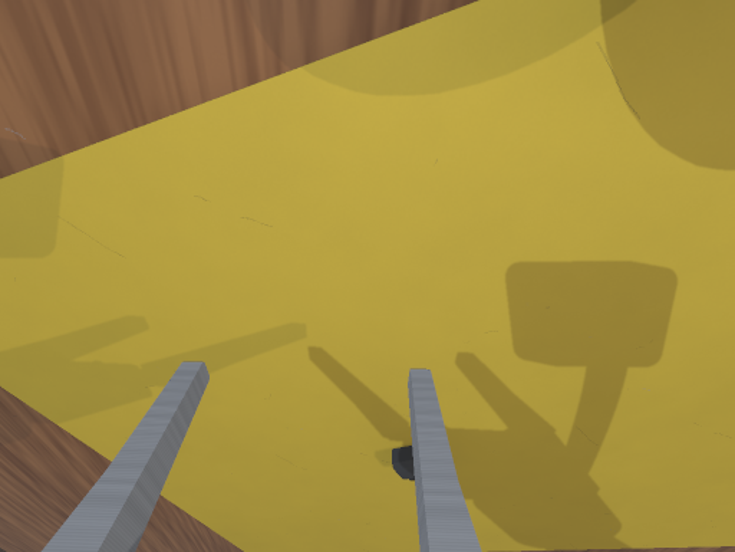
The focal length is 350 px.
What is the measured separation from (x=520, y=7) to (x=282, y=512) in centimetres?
33.3

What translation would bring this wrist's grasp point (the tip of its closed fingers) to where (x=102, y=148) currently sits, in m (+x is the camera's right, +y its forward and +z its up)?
(-0.064, 0.003, 0.068)

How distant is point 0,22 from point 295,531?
35.5 centimetres

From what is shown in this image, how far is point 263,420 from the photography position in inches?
7.83

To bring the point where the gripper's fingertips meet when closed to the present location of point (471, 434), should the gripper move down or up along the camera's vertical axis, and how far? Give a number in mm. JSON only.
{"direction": "down", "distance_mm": 58}

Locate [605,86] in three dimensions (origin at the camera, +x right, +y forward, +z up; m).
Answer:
(0.061, 0.091, 0.048)

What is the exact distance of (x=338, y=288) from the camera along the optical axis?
5.40 inches

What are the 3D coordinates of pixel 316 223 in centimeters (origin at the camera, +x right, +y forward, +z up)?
(-1.7, 12.1, 1.8)

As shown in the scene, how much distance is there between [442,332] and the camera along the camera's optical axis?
5.83 inches

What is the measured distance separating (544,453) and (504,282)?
13.0 centimetres

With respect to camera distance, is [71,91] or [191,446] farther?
[191,446]

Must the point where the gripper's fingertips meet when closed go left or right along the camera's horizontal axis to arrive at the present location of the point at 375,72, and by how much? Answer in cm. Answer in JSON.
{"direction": "right", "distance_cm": 2.0}

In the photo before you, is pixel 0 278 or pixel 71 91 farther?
pixel 0 278

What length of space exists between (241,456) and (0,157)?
0.636 feet

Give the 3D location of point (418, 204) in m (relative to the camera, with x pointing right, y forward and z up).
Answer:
(0.016, 0.114, 0.023)

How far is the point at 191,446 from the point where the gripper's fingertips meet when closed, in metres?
0.168

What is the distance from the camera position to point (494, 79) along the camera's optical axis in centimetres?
9.2

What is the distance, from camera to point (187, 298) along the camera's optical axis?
14.6 cm

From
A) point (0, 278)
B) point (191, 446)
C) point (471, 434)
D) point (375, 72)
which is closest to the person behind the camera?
point (375, 72)

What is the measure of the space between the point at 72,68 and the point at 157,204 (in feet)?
0.136

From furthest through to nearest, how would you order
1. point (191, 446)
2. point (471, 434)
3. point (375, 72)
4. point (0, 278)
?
point (191, 446), point (471, 434), point (0, 278), point (375, 72)

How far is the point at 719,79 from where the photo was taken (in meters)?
0.088

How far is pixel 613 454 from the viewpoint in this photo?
0.197m

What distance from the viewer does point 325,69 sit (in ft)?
0.304

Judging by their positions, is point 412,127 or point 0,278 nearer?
point 412,127

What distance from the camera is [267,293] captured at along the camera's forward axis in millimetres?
141

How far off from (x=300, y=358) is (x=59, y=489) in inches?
11.20
